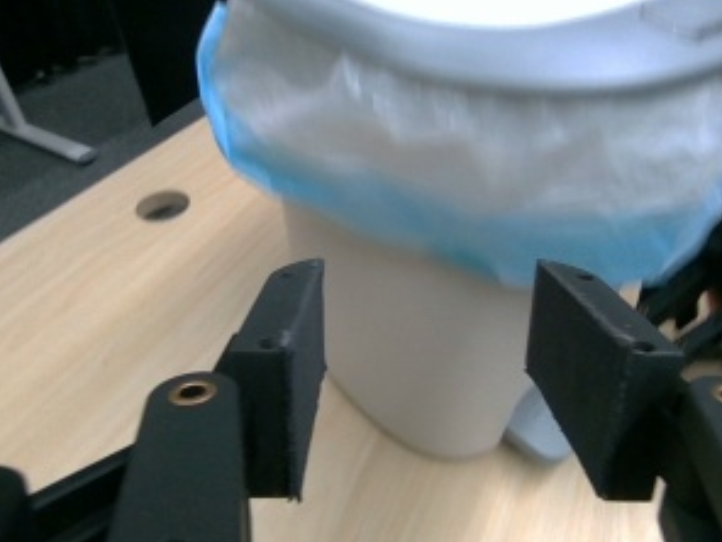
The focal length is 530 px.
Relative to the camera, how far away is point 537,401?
32.7 cm

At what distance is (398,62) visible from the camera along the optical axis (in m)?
0.161

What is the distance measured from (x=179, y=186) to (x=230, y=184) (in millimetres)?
50

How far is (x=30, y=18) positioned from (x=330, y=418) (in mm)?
2346

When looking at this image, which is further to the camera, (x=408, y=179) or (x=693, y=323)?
(x=693, y=323)

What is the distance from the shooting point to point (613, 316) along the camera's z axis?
7.8 centimetres

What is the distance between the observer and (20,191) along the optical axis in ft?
5.354

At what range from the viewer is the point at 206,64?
25.6 centimetres

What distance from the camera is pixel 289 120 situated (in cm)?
19.1

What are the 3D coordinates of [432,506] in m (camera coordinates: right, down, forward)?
(0.041, 0.135, 0.302)

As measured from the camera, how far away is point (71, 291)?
0.425 m

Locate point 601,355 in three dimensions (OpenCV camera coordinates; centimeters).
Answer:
(3.5, 1.2, 7.6)

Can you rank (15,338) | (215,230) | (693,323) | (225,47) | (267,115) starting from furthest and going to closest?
(215,230) > (15,338) > (693,323) > (225,47) > (267,115)

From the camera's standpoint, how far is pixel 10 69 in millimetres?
2060

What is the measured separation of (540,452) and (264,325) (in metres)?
0.275

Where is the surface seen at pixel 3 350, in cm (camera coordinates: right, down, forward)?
(-25.3, 5.6, 38.4)

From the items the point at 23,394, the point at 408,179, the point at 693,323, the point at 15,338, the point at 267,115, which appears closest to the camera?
the point at 408,179

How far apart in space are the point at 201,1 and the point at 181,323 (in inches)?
52.43

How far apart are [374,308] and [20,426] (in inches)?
9.77

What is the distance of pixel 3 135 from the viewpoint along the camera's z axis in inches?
73.96

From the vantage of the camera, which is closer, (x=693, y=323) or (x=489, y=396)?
(x=489, y=396)

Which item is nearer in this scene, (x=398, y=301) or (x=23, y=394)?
(x=398, y=301)

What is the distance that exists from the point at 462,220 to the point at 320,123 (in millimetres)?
59
